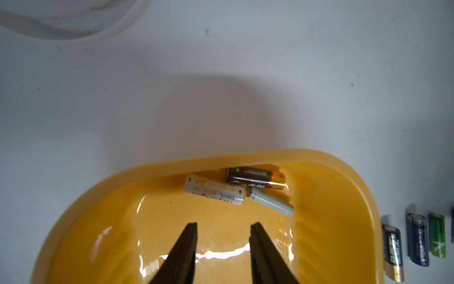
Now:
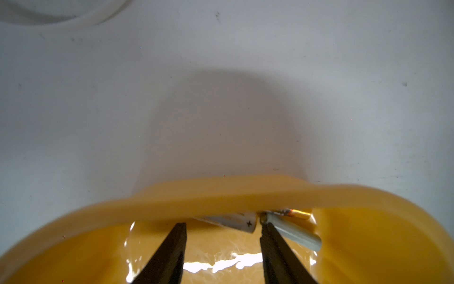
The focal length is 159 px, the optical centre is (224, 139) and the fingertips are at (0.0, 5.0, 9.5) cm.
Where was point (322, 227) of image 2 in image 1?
[294, 195]
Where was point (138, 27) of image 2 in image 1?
[142, 40]
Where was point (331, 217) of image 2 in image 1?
[299, 183]
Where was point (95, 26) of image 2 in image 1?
[107, 39]
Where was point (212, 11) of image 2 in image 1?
[202, 28]
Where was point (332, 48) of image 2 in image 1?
[296, 57]
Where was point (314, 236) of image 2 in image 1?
[288, 204]
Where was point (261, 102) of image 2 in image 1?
[244, 100]
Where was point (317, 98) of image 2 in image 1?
[287, 96]
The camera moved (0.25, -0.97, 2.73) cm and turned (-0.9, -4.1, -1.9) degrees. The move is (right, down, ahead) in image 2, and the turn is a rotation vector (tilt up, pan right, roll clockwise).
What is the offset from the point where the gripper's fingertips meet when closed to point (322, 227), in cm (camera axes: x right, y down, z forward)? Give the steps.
Same point in image 1: (294, 195)
Lens distortion: small
Without the rotation = (294, 195) rotated by (0.9, 4.1, 1.9) degrees = (306, 197)
Parallax in y = 197 - 227 = -30 px
Pixels from centre = 197 - 139 = 58 px
Depth = (focal length × move down - pixels from centre × move ahead) / parallax = (159 × (-0.97) - 58 × 2.73) / (-30) = (-154.23 - 158.34) / (-30) = -312.57 / (-30) = 10.4 cm
Right of the camera ≈ 6.4 cm
Down from the camera ≈ 5.4 cm
From the fingertips = (right, down, depth) - fingertips = (6.4, 5.4, 10.4) - (0.0, 5.0, 9.5) = (6.4, 0.4, 0.9) cm
Would closing now pinch that exact spot? no
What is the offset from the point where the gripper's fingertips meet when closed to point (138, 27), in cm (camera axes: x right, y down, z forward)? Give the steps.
Same point in image 1: (142, 40)
Lens distortion: small
Without the rotation = (142, 40) rotated by (0.9, 4.1, 1.9) degrees = (158, 37)
Parallax in x = 158 - 138 = 20 px
Pixels from centre = 158 - 224 = -66 px
Depth = (focal length × move right - pixels from centre × move ahead) / parallax = (159 × 0.25 - (-66) × 2.73) / 20 = (39.75 - (-180.18)) / 20 = 219.93 / 20 = 11.0 cm
Right of the camera ≈ -6.0 cm
Down from the camera ≈ -7.2 cm
From the fingertips = (right, down, depth) - fingertips = (-6.0, -7.2, 11.0) - (0.0, 5.0, 9.5) = (-6.0, -12.2, 1.5) cm
Would closing now pinch that exact spot? no
